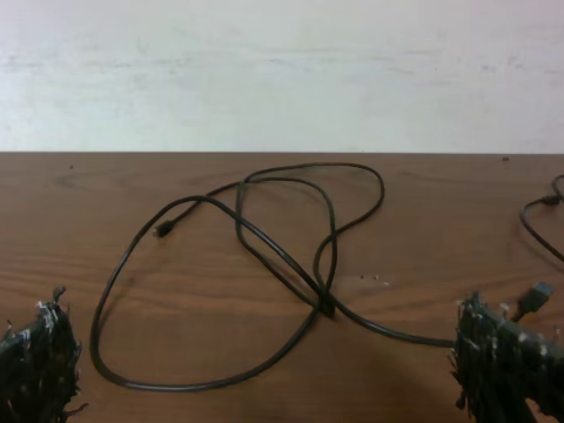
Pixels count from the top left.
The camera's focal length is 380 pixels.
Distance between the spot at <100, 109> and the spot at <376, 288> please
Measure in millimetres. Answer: about 491 mm
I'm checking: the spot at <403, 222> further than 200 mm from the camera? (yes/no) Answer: yes
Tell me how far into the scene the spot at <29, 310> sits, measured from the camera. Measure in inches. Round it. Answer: about 13 in
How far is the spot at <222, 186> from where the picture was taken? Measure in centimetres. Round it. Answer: about 51 cm
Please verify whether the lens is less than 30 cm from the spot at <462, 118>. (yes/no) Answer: no
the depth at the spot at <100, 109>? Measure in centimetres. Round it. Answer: about 58 cm
